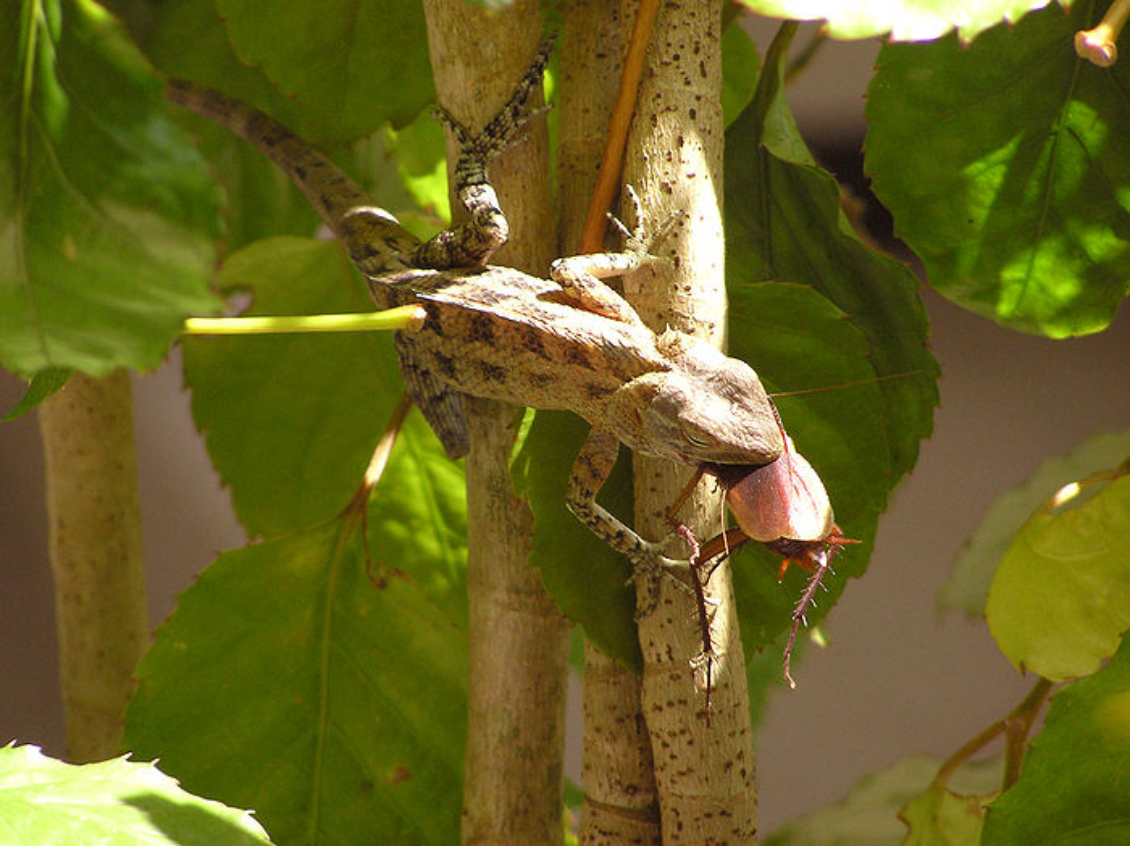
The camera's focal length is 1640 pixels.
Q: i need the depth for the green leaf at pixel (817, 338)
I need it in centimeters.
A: 19.6 cm or so.
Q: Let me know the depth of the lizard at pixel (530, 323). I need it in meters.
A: About 0.215 m.
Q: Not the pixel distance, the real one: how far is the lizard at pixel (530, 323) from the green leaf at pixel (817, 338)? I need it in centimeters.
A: Around 3.9 cm, point to point.
